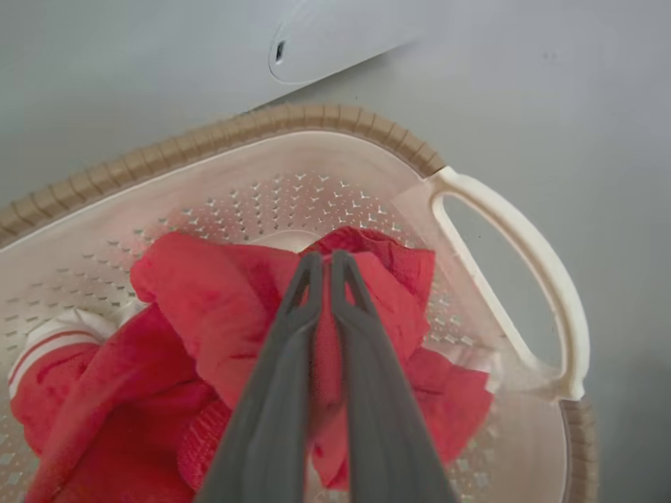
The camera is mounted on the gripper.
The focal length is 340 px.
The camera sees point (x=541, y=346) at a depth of 0.330 m.
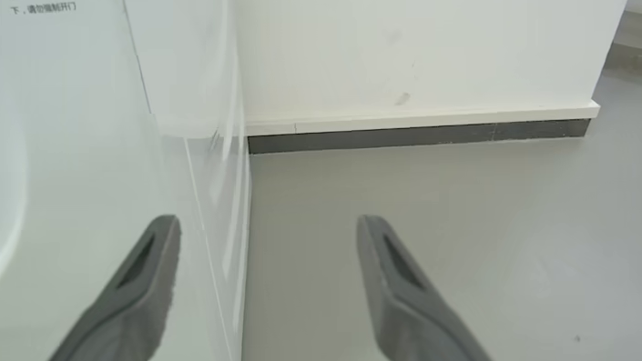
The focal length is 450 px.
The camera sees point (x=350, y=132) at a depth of 0.964 m.
